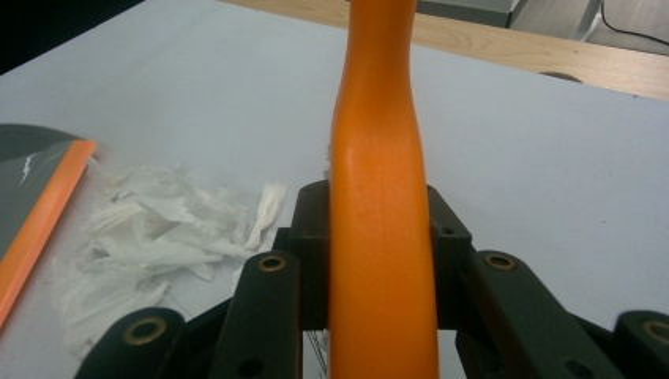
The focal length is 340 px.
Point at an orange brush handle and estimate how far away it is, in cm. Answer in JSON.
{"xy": [382, 321], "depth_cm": 6.9}
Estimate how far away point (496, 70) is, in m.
0.295
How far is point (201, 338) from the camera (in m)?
0.064
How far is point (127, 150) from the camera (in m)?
0.290
